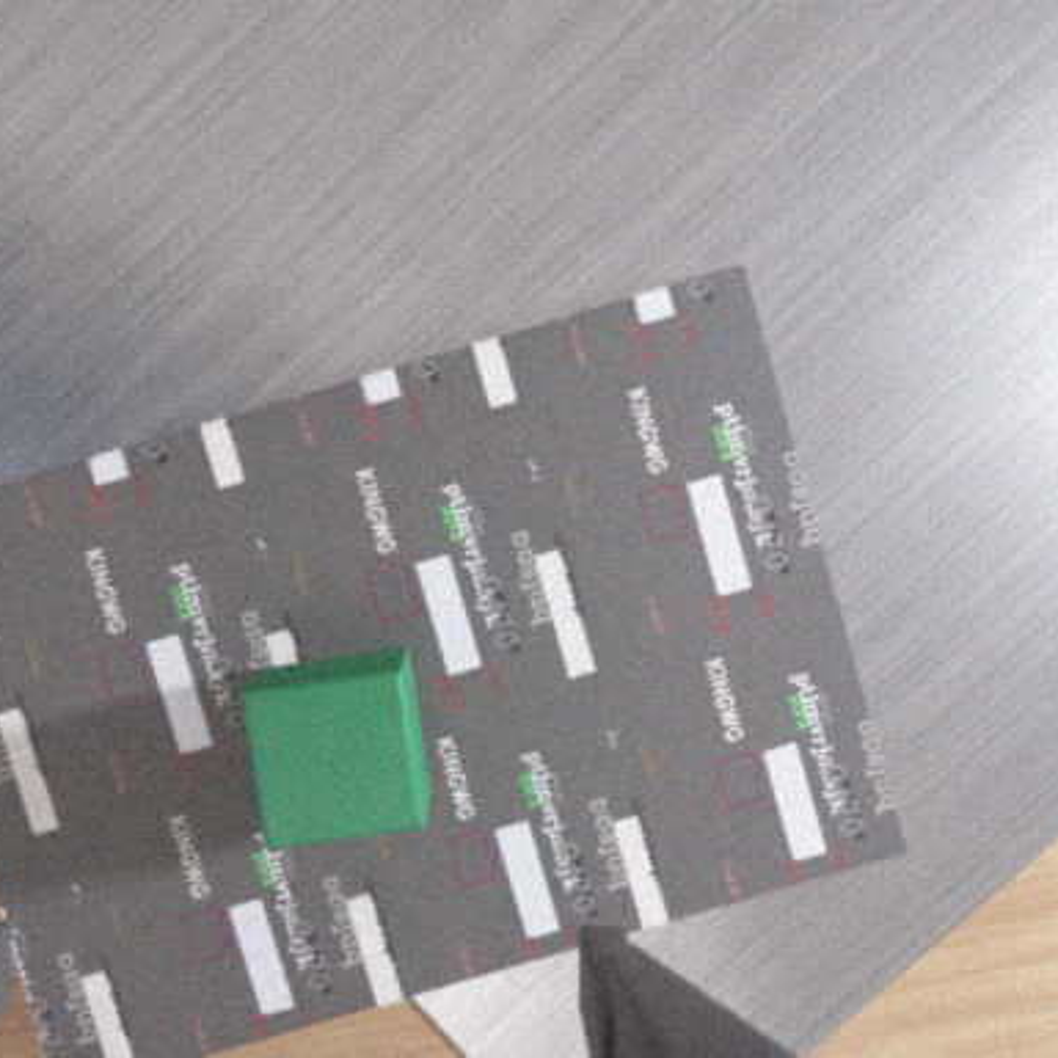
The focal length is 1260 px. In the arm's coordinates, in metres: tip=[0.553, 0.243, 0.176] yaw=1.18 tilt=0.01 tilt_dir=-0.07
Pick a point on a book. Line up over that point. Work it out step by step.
Book: pixel (530, 615)
Going straight down, the gripper lands at: (365, 746)
Error right in the image ≈ 0.041 m
Error up in the image ≈ 0.027 m
Image right, in the arm's axes = (cos(yaw), sin(yaw)) = (cos(1.18), sin(1.18)) = (0.381, 0.925)
Image up, in the arm's axes = (-sin(yaw), cos(yaw)) = (-0.925, 0.381)
Move = error right × image right + error up × image up = 0.041 × (0.381, 0.925) + 0.027 × (-0.925, 0.381) = (-0.009, 0.048) m
Target = tip + move = (0.553, 0.243) + (-0.009, 0.048) = (0.544, 0.291) m
Distance to move = √((-0.009)² + 0.048²) = 0.049 m
Already lined up (within 0.02 m)? 0.049 ≥ 0.02, so no
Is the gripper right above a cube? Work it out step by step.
Cube: pixel (337, 748)
Going straight down, the gripper lands at: (365, 746)
Error right in the image ≈ -0.006 m
Error up in the image ≈ 0.000 m
Image right, in the arm's axes = (cos(yaw), sin(yaw)) = (cos(1.18), sin(1.18)) = (0.381, 0.925)
Image up, in the arm's axes = (-sin(yaw), cos(yaw)) = (-0.925, 0.381)
Move = error right × image right + error up × image up = -0.006 × (0.381, 0.925) + 0.000 × (-0.925, 0.381) = (-0.002, -0.006) m
Target = tip + move = (0.553, 0.243) + (-0.002, -0.006) = (0.551, 0.237) m
Distance to move = √((-0.002)² + (-0.006)²) = 0.006 m
Lined up (within 0.02 m)? 0.006 < 0.02, so yes
